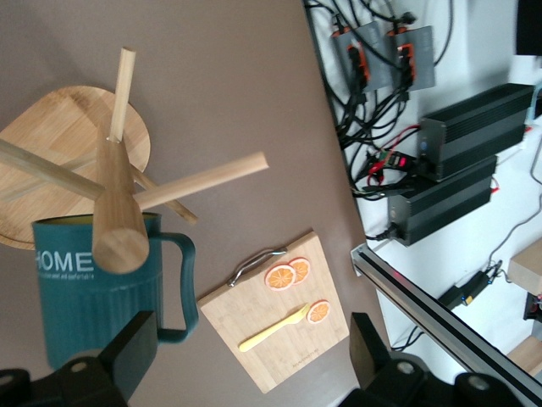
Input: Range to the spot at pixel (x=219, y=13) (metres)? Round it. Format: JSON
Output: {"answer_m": 0.39}
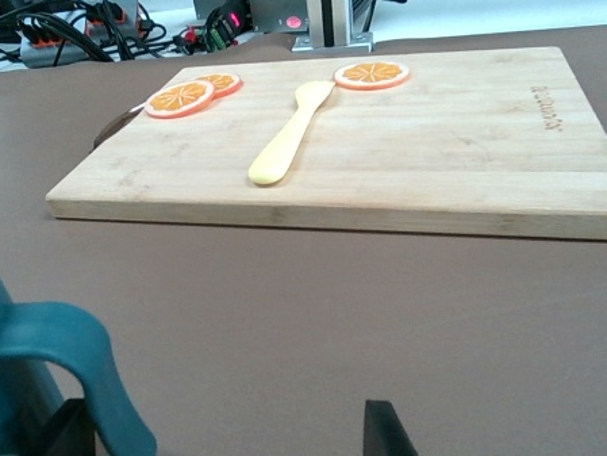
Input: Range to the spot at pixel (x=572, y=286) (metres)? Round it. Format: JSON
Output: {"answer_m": 0.24}
